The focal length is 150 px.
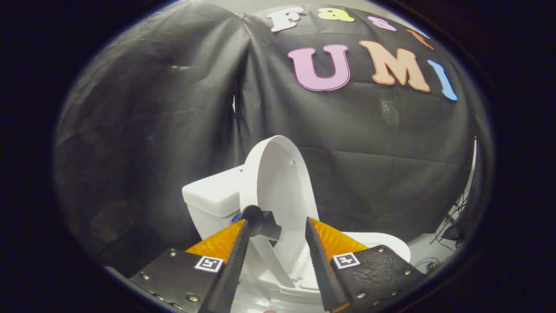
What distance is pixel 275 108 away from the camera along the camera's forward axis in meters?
0.77

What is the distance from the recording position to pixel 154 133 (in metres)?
0.40

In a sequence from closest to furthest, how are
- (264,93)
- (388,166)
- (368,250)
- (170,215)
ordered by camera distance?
1. (368,250)
2. (170,215)
3. (388,166)
4. (264,93)

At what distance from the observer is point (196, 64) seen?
458 mm

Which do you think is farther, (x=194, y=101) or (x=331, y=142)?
(x=331, y=142)

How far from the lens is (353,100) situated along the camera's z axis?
1.981ft

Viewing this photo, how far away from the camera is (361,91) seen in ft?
1.88

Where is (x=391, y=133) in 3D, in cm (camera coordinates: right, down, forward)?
(52.4, -13.1, 54.3)

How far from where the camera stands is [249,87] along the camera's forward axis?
0.70 meters

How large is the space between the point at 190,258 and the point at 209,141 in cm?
56.1

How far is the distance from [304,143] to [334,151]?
0.526 ft

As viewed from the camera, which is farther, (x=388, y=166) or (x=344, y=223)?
(x=344, y=223)

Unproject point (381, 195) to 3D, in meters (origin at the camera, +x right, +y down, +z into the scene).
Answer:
(0.518, 0.214, 0.597)

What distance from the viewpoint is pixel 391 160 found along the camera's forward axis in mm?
560

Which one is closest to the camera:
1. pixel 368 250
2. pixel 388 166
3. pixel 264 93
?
pixel 368 250

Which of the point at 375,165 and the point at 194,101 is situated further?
the point at 375,165

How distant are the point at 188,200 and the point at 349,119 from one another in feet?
2.30

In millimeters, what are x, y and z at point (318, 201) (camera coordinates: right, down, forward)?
(223, 278, 763)

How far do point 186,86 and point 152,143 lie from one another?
0.28 m

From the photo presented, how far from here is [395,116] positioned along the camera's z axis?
52.0 centimetres

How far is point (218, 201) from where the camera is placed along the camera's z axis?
0.19 metres

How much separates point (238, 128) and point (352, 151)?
1.806 feet

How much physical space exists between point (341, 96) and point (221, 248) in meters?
0.76
